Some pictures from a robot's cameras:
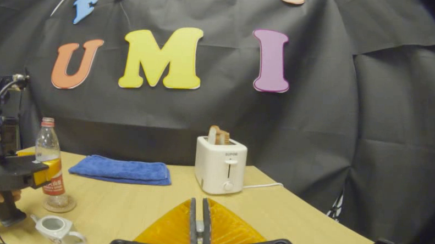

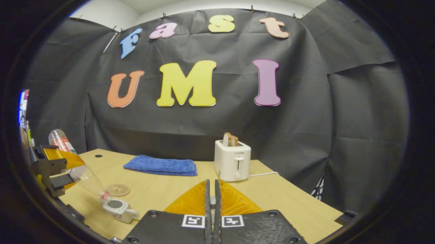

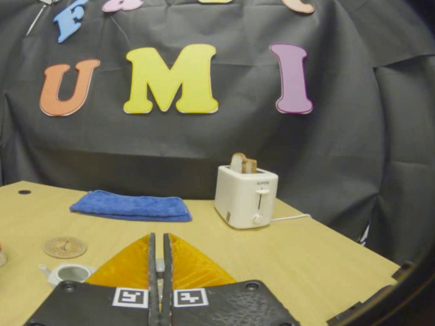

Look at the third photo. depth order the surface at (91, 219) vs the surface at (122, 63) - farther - The surface at (122, 63)
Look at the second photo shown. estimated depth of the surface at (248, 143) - 0.70 metres
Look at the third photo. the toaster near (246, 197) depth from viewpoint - 0.49 metres
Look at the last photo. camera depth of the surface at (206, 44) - 0.65 metres
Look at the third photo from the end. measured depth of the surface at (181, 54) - 0.66 metres
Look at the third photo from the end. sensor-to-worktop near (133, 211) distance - 0.33 metres
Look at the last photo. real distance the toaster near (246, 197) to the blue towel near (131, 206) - 0.34 metres
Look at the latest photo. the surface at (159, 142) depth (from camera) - 0.68 metres
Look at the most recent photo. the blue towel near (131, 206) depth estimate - 0.56 metres
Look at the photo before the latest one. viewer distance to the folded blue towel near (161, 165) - 0.57 metres
